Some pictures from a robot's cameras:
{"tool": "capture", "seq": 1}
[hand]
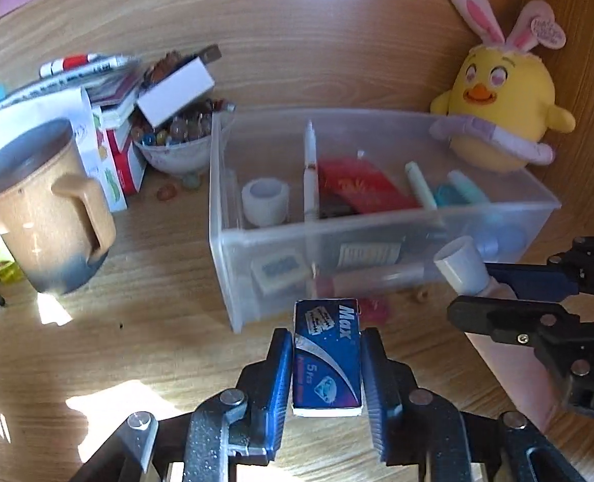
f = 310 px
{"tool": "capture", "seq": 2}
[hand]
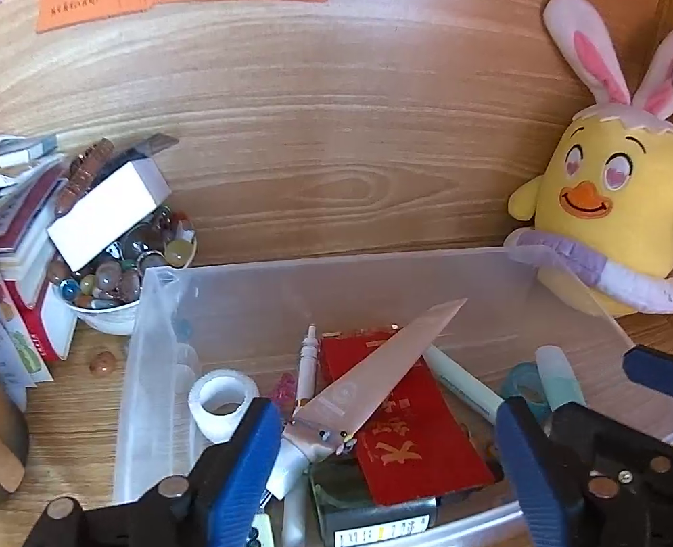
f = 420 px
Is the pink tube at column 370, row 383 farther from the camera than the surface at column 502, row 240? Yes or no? no
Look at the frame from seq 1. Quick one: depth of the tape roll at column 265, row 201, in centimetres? The camera sees the tape roll at column 265, row 201 at a depth of 23.8 centimeters.
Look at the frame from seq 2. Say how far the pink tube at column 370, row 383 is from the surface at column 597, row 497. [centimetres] The pink tube at column 370, row 383 and the surface at column 597, row 497 are 14.3 centimeters apart.
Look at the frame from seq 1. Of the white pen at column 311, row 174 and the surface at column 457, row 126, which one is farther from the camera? Comparing the white pen at column 311, row 174 and the surface at column 457, row 126, the more distant object is the surface at column 457, row 126.
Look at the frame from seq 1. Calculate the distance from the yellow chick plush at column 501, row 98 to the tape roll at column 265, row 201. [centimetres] distance from the yellow chick plush at column 501, row 98 to the tape roll at column 265, row 201 is roughly 29.0 centimeters
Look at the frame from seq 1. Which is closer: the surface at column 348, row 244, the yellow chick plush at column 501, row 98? Of the yellow chick plush at column 501, row 98 and the surface at column 348, row 244, the one nearer the lens is the surface at column 348, row 244.
